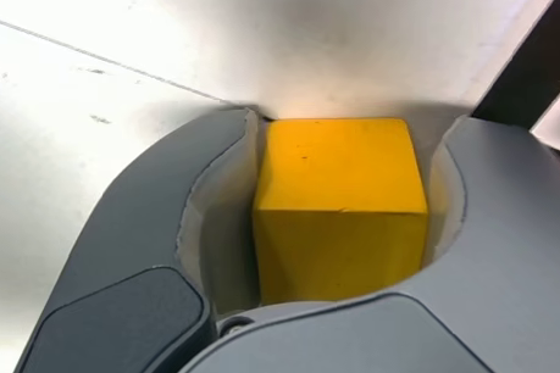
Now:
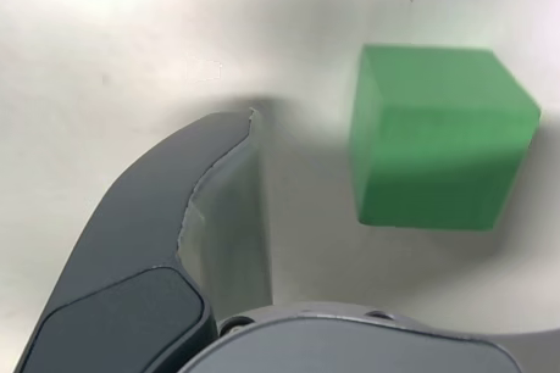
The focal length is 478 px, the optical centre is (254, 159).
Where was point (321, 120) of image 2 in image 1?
hidden
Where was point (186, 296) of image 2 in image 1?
on the gripper
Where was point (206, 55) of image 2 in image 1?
hidden
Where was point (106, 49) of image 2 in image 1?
hidden
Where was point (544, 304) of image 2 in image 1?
out of view
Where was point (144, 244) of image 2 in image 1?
on the gripper
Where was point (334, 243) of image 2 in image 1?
out of view
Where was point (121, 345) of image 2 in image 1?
on the gripper
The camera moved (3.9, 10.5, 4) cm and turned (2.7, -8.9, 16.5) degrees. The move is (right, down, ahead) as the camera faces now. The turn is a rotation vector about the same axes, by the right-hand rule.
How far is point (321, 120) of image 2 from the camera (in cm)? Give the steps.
Same point in image 1: hidden, so can't triangulate
Estimated depth ≈ 16.4 cm
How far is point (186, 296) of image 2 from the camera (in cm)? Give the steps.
Same point in image 1: it moves with the camera, so can't triangulate
Estimated depth ≈ 7.1 cm
